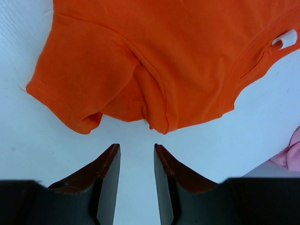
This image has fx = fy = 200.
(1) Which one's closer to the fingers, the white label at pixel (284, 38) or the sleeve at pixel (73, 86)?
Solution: sleeve
